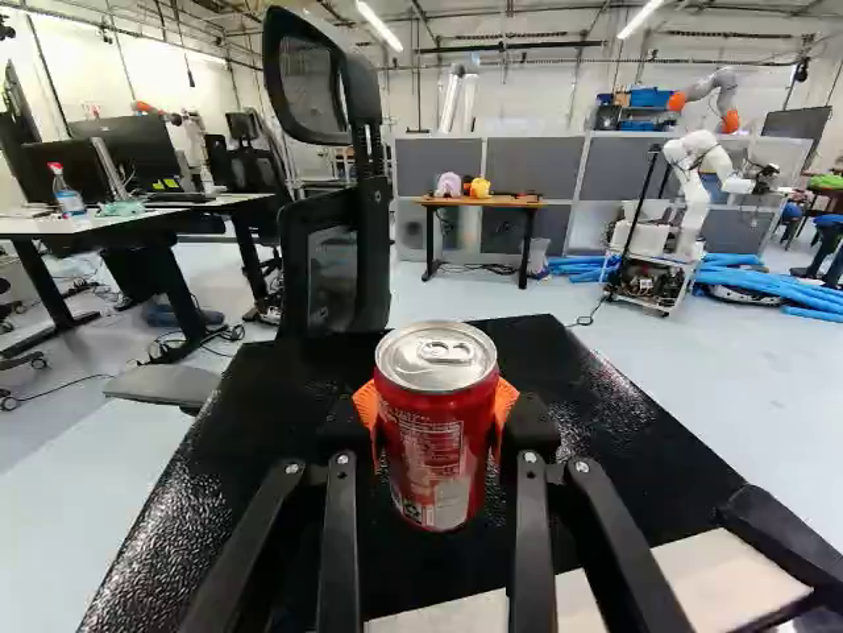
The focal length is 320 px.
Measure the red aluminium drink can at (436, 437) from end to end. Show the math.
Physical size: about 12.1 cm
Endpoints: (436, 322), (436, 530)
Size in the image = 530 - 322 = 208 px
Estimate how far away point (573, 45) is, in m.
5.689
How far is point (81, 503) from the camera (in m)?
1.030
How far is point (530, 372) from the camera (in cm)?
37.9
